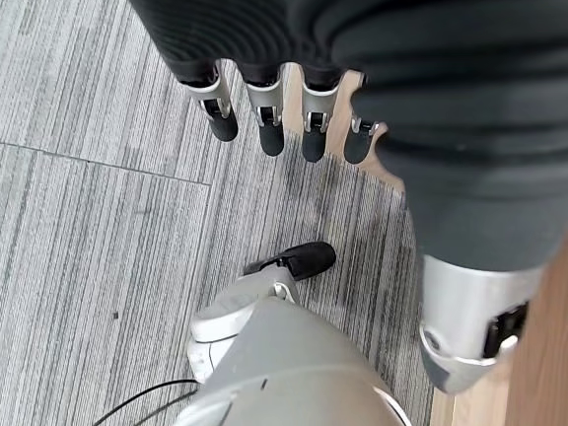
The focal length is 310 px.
The range from the camera to the point at (249,179) is 61.6 cm.
From the lens, the point at (393,201) is about 64.8 cm away.
The segment joining the point at (249,179) and the point at (531,97) has a length of 57.6 cm.
The distance from the point at (161,267) to the point at (356,231) is 38.7 cm.
